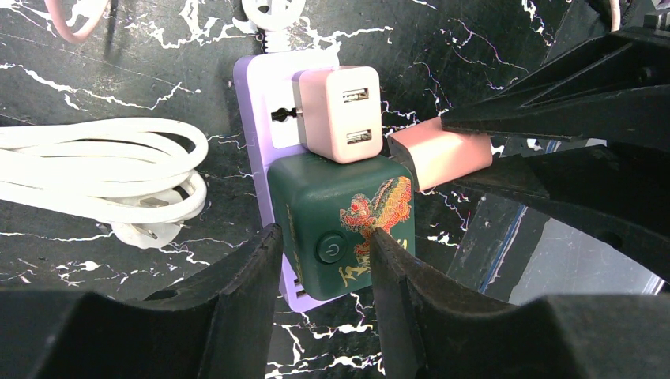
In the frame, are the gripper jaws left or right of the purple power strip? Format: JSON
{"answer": "right"}

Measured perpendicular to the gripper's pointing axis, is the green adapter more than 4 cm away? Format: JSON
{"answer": false}

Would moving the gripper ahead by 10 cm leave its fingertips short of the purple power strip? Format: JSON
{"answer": false}

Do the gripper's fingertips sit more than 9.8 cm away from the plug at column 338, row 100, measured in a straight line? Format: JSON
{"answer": false}

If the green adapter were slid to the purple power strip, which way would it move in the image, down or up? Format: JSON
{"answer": "up"}

